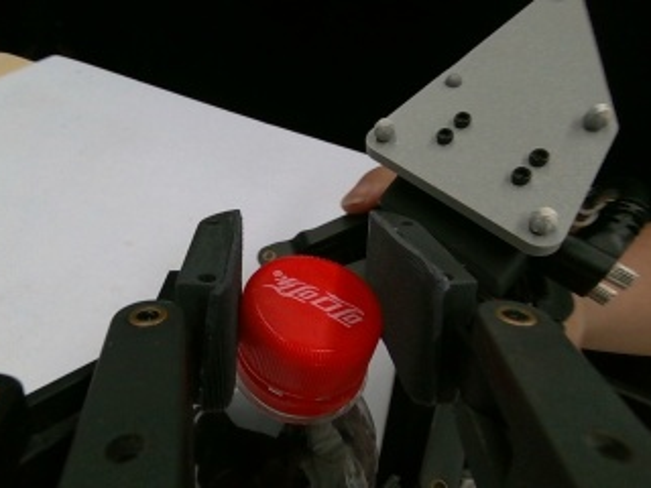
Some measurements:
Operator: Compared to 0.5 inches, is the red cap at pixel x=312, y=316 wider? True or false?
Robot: True.
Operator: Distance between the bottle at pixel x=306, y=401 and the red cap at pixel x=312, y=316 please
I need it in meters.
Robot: Roughly 0.018 meters.
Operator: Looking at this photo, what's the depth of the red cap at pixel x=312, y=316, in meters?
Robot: Roughly 0.090 meters.
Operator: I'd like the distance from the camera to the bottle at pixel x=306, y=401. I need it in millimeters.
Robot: Roughly 92 millimeters.
